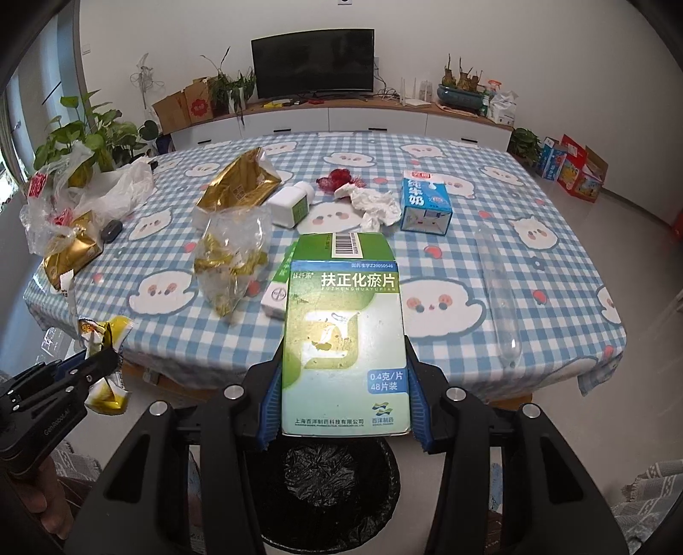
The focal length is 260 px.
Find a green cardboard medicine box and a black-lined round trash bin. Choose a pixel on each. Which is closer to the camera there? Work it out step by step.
Green cardboard medicine box: at (345, 374), depth ≈ 9.2 cm
Black-lined round trash bin: at (323, 496), depth ≈ 46.2 cm
Comparison: 9.2 < 46.2
Closer: green cardboard medicine box
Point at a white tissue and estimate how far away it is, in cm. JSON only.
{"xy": [380, 207], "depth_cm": 35.1}
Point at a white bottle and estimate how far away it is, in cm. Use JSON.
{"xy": [290, 203], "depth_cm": 32.8}
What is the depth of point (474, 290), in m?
0.28
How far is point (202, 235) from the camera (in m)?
0.35
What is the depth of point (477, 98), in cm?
119.0
